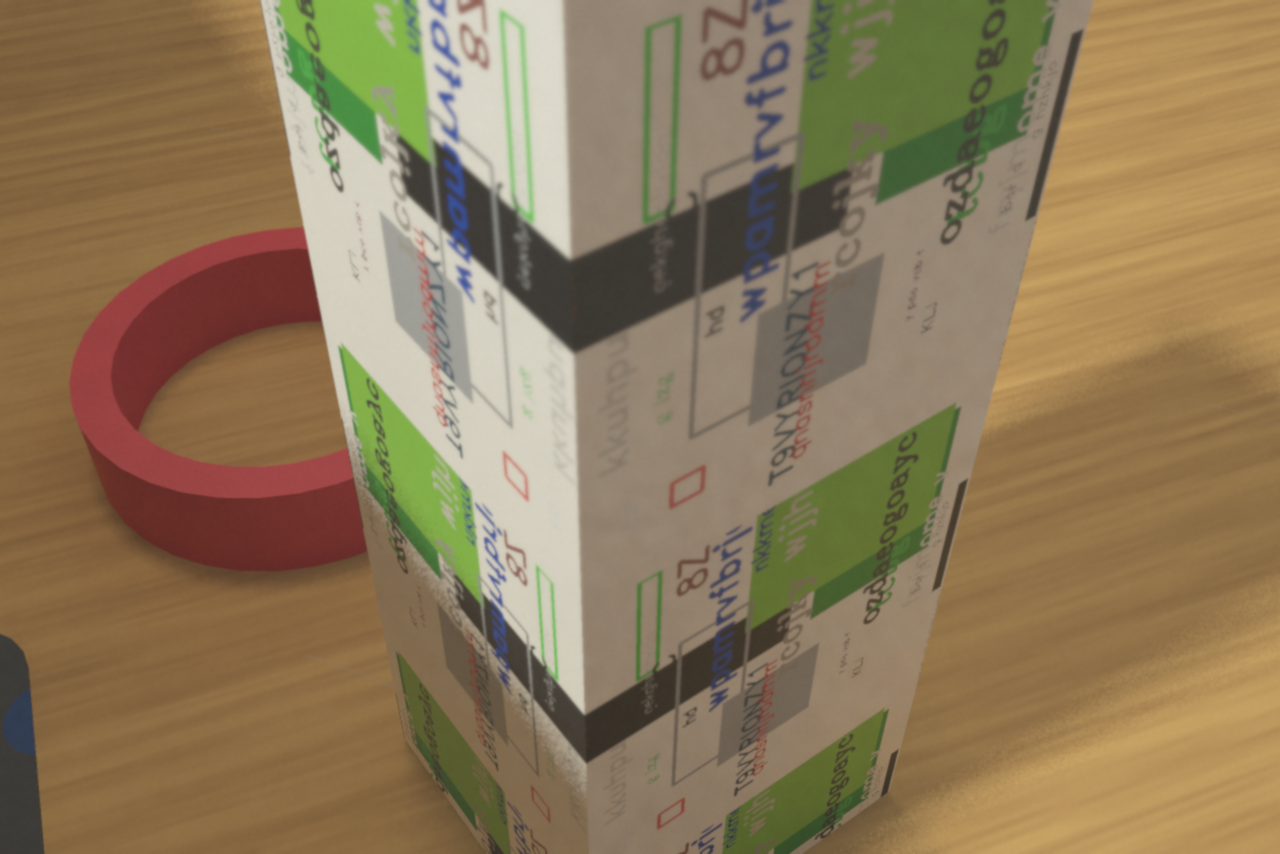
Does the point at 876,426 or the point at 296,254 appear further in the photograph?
the point at 296,254

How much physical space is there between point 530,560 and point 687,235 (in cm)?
5.3

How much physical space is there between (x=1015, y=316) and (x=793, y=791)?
17.8 centimetres

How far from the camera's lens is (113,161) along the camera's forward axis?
42.0 cm

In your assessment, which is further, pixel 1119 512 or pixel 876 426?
pixel 1119 512

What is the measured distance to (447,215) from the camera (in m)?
0.147

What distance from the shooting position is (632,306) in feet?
0.448

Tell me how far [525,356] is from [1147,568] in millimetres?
212

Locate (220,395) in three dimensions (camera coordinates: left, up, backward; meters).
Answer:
(0.105, 0.008, -0.349)

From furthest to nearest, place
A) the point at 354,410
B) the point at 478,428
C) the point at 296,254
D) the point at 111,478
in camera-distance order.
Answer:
1. the point at 296,254
2. the point at 111,478
3. the point at 354,410
4. the point at 478,428

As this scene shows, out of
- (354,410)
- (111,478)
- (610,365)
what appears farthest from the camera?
(111,478)

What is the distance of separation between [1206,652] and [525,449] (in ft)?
0.648

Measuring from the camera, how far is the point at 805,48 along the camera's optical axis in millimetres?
130

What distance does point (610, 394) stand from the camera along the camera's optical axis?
5.62 inches

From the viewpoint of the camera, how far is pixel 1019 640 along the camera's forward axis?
298 mm

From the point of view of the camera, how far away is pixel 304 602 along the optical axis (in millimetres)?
303

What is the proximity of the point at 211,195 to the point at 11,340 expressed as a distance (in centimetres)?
7.5

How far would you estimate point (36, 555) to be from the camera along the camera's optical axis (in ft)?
1.022

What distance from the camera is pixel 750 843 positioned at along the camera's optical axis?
0.793 feet

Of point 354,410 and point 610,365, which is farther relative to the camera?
point 354,410

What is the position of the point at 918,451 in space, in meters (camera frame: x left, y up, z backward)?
(-0.038, -0.003, -0.193)

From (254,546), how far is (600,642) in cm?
15.4

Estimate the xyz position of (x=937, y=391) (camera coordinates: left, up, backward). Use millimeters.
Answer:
(-40, 5, -186)
